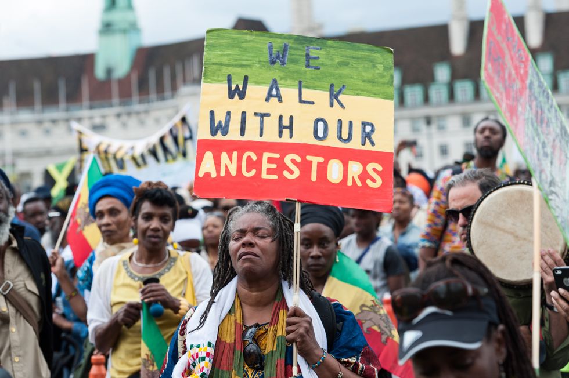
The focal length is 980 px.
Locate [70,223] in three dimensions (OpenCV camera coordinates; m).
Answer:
(-1.80, 0.29, 8.25)

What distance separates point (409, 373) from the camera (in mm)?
5723

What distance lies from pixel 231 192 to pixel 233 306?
565 mm

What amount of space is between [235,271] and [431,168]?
73.5 meters

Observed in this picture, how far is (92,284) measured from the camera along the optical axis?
20.5ft

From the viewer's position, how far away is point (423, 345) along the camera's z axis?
294 centimetres

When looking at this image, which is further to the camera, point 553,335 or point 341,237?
point 341,237

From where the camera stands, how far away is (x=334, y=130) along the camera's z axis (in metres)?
4.98

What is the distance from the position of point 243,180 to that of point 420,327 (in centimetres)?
201

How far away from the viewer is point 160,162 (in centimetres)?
1152

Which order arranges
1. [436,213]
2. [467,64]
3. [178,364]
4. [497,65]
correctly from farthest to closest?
1. [467,64]
2. [436,213]
3. [178,364]
4. [497,65]

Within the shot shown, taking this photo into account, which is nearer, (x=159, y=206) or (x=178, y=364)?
(x=178, y=364)

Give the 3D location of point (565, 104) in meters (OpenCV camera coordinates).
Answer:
(20.69, -6.27, 72.31)

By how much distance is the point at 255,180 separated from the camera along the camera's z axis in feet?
16.0

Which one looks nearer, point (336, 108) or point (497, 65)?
point (497, 65)

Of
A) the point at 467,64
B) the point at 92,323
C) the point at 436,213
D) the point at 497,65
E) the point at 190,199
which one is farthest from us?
the point at 467,64

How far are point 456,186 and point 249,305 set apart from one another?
5.02 ft

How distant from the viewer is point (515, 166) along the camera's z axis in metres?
20.2

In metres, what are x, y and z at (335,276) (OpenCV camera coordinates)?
(0.33, 0.56, 6.28)

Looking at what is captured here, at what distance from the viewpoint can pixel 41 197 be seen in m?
12.4

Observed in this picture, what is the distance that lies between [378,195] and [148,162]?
6.91 metres

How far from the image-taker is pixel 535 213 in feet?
12.3

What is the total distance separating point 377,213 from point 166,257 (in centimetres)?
237
